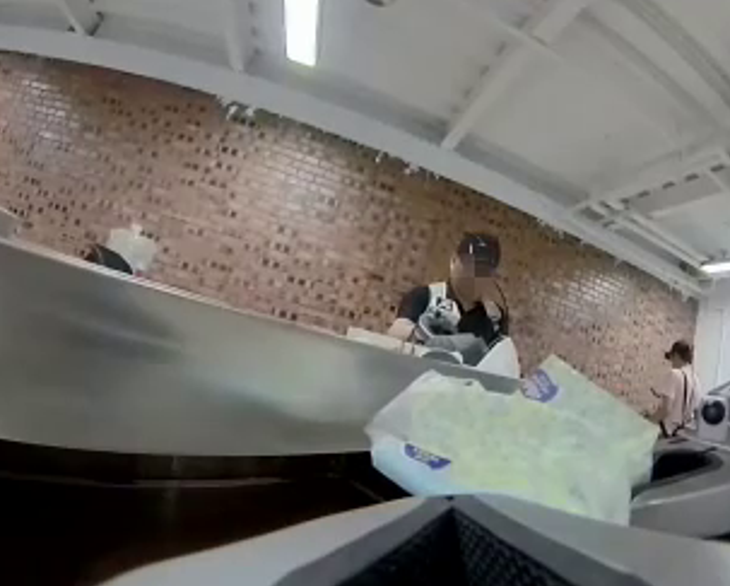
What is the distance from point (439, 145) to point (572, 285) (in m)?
1.61

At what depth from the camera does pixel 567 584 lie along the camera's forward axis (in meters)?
0.05

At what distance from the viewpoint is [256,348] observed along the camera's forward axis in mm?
198

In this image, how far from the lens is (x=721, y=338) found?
2.52 meters

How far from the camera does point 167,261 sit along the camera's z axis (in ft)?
7.57

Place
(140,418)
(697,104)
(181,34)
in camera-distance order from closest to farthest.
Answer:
(140,418) → (697,104) → (181,34)

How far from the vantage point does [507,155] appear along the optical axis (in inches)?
104.03

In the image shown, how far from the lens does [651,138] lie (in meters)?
1.87

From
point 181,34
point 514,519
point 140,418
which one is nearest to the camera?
point 514,519

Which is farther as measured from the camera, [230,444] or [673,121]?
[673,121]

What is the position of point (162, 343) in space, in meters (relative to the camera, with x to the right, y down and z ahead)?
(-0.097, 0.023, 0.166)

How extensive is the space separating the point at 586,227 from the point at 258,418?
10.837 feet

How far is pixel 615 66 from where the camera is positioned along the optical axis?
154.5 centimetres

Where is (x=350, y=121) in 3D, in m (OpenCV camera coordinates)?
(-0.128, -1.273, 2.608)

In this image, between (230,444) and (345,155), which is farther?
(345,155)

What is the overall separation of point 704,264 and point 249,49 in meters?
4.34

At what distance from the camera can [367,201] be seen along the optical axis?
2.62 metres

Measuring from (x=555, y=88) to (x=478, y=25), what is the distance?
24.06 inches

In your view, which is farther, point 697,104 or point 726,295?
point 726,295

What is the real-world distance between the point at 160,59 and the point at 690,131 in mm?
3688

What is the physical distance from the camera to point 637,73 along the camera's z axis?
1.51 meters

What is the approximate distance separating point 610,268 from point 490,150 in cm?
156.5

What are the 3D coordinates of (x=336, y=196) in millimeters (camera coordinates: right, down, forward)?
(-212, -688, 2584)
